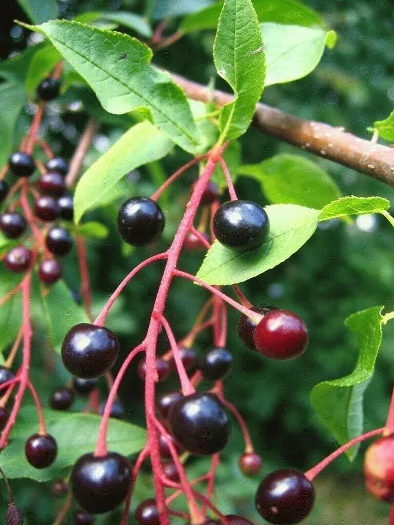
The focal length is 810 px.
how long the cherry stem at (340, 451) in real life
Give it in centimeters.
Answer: 1.3 cm.
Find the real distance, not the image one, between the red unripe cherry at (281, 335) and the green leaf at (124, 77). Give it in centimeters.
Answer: 5.2 cm.
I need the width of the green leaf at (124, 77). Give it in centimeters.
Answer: 1.2 cm.
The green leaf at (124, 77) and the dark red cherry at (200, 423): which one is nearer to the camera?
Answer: The dark red cherry.
